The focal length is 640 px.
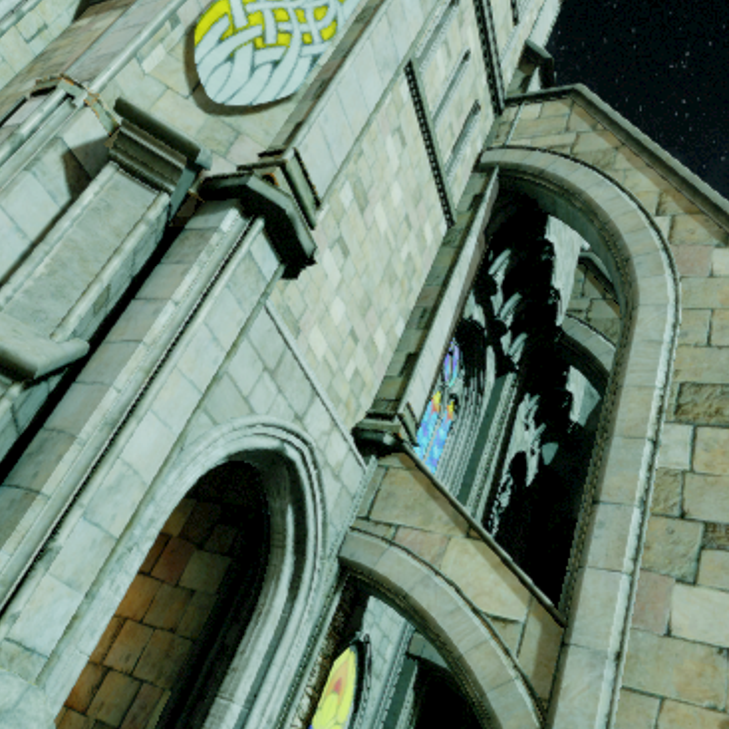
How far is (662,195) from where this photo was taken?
10.9 m

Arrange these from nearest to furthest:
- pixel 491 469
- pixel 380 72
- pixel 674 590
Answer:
pixel 674 590 < pixel 380 72 < pixel 491 469

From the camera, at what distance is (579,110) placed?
1338 cm

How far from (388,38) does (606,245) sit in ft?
15.3

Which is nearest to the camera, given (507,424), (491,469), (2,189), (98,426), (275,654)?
(98,426)

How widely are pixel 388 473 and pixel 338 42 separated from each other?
18.1ft

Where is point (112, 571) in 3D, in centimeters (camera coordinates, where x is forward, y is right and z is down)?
(493, -205, 169)

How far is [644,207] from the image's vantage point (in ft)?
35.2

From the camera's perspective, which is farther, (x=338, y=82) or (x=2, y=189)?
(x=338, y=82)

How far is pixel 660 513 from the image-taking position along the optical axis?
23.7ft

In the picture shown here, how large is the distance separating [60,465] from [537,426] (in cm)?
1511

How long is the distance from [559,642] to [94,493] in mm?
5057

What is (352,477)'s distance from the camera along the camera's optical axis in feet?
28.3

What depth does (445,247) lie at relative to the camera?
11.9 metres

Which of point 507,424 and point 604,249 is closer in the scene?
point 604,249

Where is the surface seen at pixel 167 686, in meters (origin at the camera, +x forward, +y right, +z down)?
(8.49, -2.83, 4.63)

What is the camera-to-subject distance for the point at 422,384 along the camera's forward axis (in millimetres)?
10296

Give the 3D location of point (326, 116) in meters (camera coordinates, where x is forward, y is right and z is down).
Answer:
(7.52, -0.43, -2.68)

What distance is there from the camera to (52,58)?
10.0 metres

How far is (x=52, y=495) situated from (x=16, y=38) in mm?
8534

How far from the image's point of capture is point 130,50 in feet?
22.2

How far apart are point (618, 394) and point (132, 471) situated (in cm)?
629

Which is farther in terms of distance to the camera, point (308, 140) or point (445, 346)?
point (445, 346)
